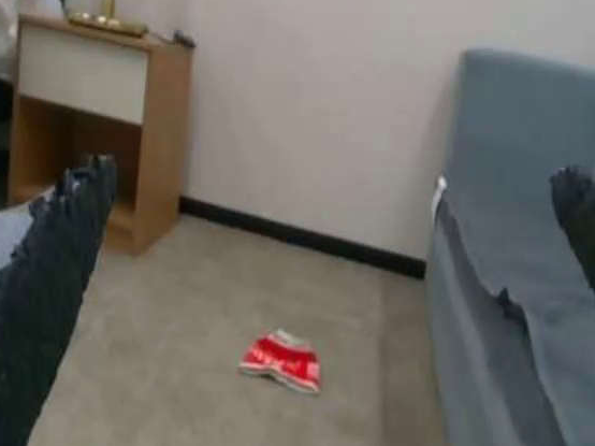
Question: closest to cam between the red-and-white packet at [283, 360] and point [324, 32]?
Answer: The red-and-white packet at [283, 360].

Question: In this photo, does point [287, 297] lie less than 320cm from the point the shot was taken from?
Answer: Yes.

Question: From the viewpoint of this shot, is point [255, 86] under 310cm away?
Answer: Yes.

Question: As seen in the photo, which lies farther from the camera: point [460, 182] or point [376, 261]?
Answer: Point [376, 261].

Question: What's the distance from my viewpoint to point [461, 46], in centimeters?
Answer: 162cm.

